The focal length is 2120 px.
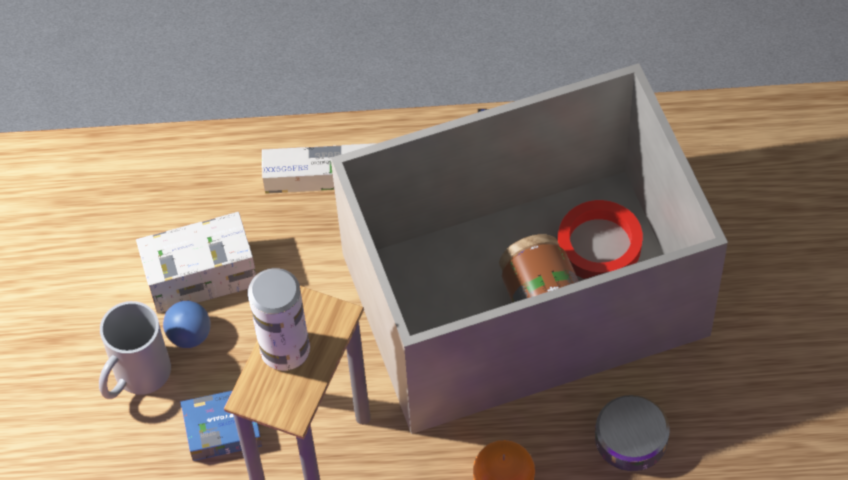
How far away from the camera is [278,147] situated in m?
2.696

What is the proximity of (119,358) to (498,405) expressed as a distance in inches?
17.61

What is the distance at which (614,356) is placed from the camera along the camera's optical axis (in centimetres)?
249.6

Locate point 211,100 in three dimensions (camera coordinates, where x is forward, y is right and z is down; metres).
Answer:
(3.752, -0.377, -0.247)

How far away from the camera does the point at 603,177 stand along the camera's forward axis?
2.651 meters

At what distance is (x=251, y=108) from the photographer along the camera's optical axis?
3.741 m

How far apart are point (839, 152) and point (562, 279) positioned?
431mm

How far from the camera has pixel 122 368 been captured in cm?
246.8

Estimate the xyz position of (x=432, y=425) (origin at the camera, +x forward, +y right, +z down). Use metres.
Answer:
(2.485, 0.010, 0.218)

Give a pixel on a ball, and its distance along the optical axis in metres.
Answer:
(186, 324), 2.508 metres

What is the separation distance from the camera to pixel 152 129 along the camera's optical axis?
2716 millimetres

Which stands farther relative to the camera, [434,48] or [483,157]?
[434,48]

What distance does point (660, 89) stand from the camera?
373.5cm

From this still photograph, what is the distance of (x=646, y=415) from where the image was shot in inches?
96.41

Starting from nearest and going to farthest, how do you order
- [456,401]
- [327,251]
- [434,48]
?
1. [456,401]
2. [327,251]
3. [434,48]

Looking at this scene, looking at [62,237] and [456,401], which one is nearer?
[456,401]

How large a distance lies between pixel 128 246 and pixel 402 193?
36.3 centimetres

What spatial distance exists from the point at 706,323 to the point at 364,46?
1.440 meters
